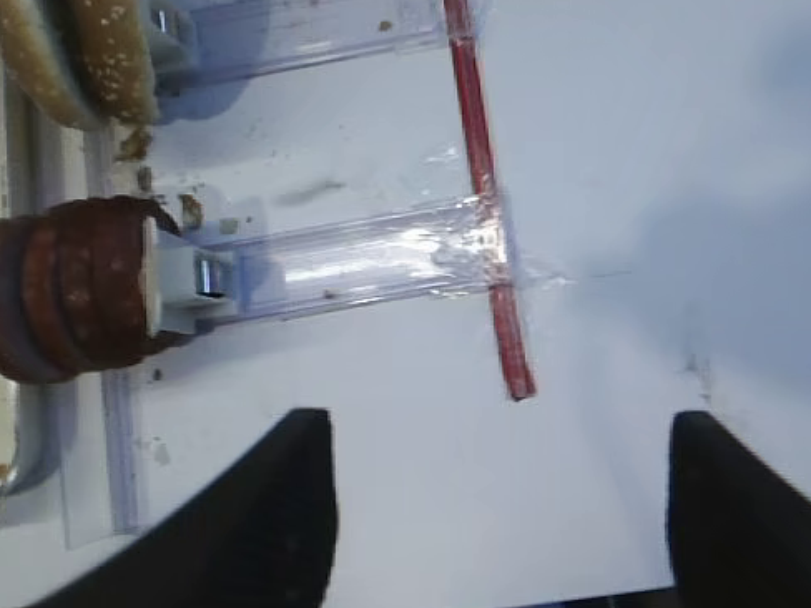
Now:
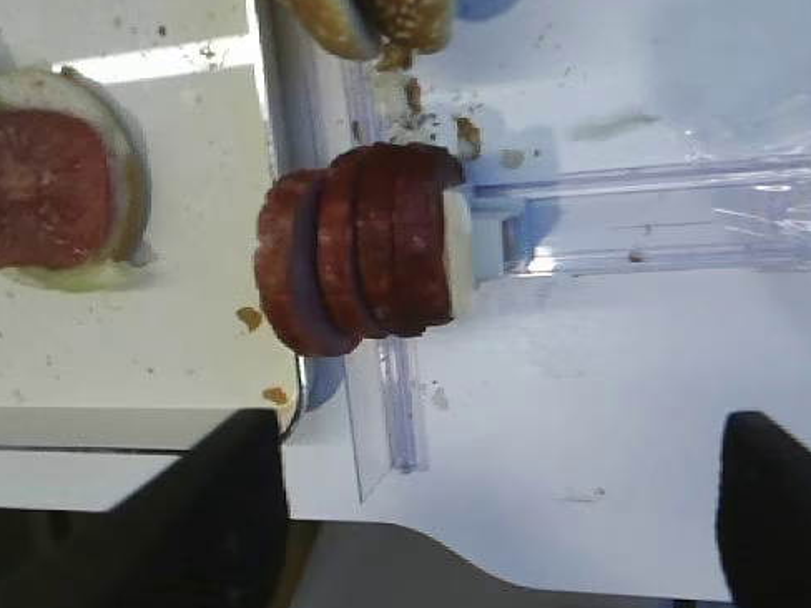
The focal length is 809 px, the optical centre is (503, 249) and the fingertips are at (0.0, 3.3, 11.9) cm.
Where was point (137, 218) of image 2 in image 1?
out of view
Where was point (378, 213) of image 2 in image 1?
[80, 238]
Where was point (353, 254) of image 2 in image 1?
[55, 274]
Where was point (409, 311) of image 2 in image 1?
[109, 331]
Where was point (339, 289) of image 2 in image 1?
[41, 306]
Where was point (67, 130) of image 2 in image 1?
out of view
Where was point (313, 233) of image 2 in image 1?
[20, 255]
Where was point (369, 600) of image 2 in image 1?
out of view
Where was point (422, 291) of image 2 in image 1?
[120, 309]
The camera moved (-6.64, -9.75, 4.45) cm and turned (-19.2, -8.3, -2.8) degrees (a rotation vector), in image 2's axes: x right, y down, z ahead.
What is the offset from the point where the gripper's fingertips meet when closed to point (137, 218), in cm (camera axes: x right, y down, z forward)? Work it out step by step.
Same point in image 1: out of view, so can't triangulate
Estimated depth: about 32.3 cm
Right of the camera = (x - centre x) * depth / focal length = (137 - 503) * 32.3 / 809 = -14.6 cm
Down from the camera = (y - centre y) * depth / focal length = (218 - 249) * 32.3 / 809 = -1.2 cm
From the fingertips = (right, down, depth) - fingertips = (-14.6, -1.2, 32.3) - (0.0, 3.3, 11.9) = (-14.6, -4.5, 20.4) cm
Between the fingers? no
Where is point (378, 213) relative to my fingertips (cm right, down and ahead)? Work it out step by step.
Same point in image 1: (80, 238)
Lens distortion: small
Without the rotation = (80, 238) rotated by (19.2, 8.3, 2.8) degrees = (206, -54)
Parallax in y = -54 - 213 = -267 px
Pixels from centre = -54 - 249 = -303 px
Depth = (focal length * move down - pixels from centre * move ahead) / parallax = (809 * (-9.75) - (-303) * 4.45) / (-267) = (-7887.75 - (-1348.35)) / (-267) = -6539.4 / (-267) = 24.5 cm
Right of the camera = (x - centre x) * depth / focal length = (378 - 503) * 24.5 / 809 = -3.8 cm
Down from the camera = (y - centre y) * depth / focal length = (213 - 249) * 24.5 / 809 = -1.1 cm
From the fingertips = (right, down, depth) - fingertips = (-3.8, -1.1, 24.5) - (0.0, 3.3, 11.9) = (-3.8, -4.4, 12.6) cm
Between the fingers? no
